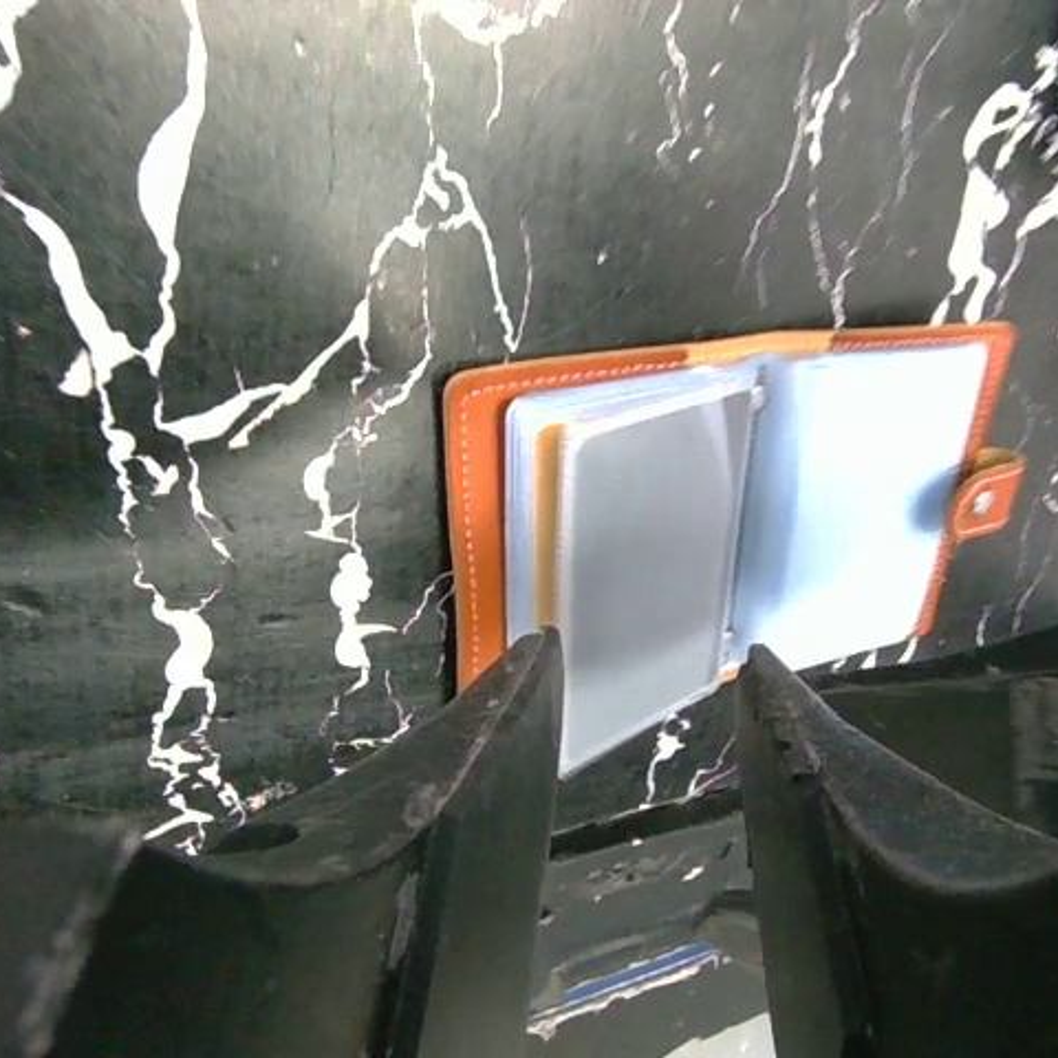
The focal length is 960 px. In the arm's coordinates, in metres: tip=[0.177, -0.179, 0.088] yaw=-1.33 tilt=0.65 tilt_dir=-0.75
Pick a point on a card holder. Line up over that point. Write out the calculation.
Card holder: at (724, 494)
Going straight down, the gripper lands at: (465, 475)
Offset right in the image ≈ 0.062 m
Offset up in the image ≈ -0.018 m
Image right, in the arm's axes = (cos(yaw), sin(yaw)) = (cos(-1.33), sin(-1.33)) = (0.238, -0.971)
Image up, in the arm's axes = (-sin(yaw), cos(yaw)) = (0.971, 0.238)
Move = offset right · image right + offset up · image up = 0.062 · (0.238, -0.971) + (-0.018) · (0.971, 0.238) = (-0.003, -0.064) m
Goal = tip + move = (0.177, -0.179) + (-0.003, -0.064) = (0.174, -0.243) m
Distance to move = √((-0.003)² + (-0.064)²) = 0.064 m
Lined up already (within 0.02 m)? 0.064 ≥ 0.02, so no
